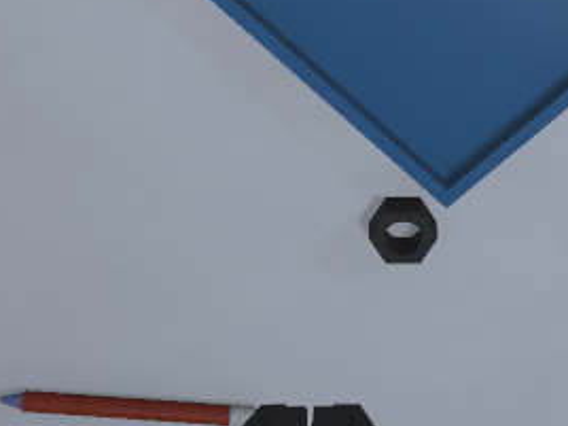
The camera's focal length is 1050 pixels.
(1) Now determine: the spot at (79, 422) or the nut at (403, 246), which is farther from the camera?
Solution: The spot at (79, 422).
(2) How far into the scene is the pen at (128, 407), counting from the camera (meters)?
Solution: 0.515 m.
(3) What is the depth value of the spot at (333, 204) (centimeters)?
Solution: 45.6 cm.
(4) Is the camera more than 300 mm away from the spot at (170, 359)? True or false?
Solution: True.
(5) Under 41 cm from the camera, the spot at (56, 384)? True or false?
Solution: False.
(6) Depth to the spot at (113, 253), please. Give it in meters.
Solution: 0.480 m.
